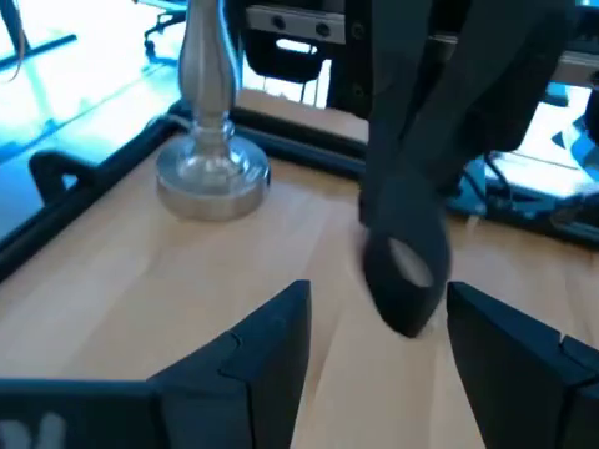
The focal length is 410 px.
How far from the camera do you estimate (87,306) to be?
360mm

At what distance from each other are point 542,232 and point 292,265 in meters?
0.326

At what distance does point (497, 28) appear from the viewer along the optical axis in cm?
11.3

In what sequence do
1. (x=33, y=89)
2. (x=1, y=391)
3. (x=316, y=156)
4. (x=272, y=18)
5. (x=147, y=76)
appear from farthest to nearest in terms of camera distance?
(x=147, y=76), (x=33, y=89), (x=316, y=156), (x=272, y=18), (x=1, y=391)

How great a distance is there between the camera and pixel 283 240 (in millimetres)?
443

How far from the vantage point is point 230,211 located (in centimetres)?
45.1

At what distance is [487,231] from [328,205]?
0.202 metres

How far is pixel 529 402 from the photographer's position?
6.4 cm

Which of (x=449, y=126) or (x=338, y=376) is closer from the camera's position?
(x=449, y=126)

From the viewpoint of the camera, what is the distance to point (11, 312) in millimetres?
348

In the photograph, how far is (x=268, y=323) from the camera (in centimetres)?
7.8

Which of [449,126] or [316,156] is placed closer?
[449,126]

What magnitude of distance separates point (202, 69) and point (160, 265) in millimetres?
188

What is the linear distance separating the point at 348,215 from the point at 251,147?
0.475 ft

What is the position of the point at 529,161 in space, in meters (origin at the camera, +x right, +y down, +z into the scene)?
(0.367, -0.100, 0.616)

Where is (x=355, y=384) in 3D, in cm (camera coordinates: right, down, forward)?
(4.6, 13.2, 32.9)

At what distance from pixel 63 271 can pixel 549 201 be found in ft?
1.825

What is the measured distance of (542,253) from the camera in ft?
1.540

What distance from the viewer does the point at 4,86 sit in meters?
2.264

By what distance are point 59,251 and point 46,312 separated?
0.071 meters

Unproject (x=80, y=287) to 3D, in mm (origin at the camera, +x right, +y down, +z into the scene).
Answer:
(-195, 56, 373)

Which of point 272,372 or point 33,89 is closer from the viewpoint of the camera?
point 272,372

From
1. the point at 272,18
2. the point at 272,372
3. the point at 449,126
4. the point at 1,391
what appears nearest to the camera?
the point at 1,391
